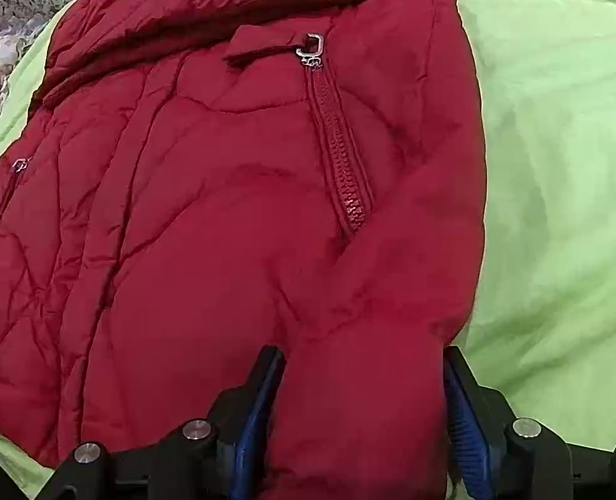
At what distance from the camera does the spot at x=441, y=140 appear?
Approximately 5.2in.
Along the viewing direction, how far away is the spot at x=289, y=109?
Approximately 7.9in.
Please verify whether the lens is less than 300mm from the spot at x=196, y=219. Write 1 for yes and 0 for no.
1
